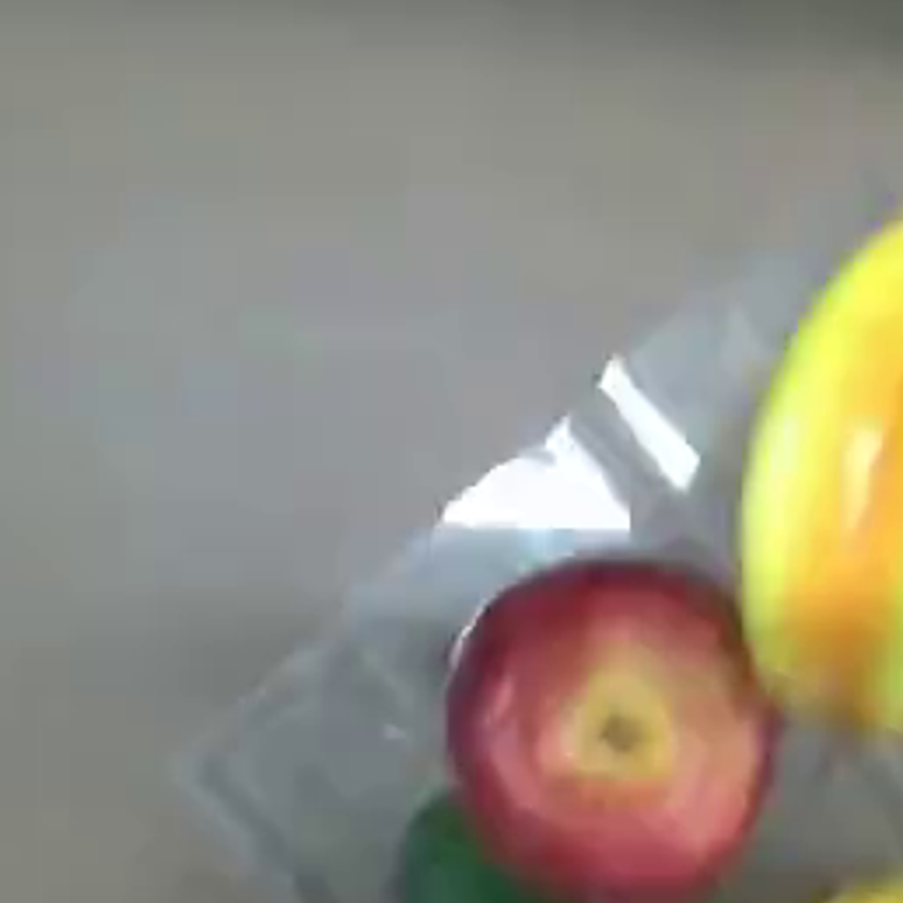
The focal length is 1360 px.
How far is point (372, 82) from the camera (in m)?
0.424
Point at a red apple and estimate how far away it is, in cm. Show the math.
Pixel: (610, 726)
Endpoints: (612, 561), (612, 897)
Size in pixels = 897 - 561 = 336 px
Actual size ≈ 7.3 cm
Depth = focal length * actual size / size in pixels = 1360 * 7.3 / 336 = 29.5 cm
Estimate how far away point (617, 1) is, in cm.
42.8
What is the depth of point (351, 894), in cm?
44.4
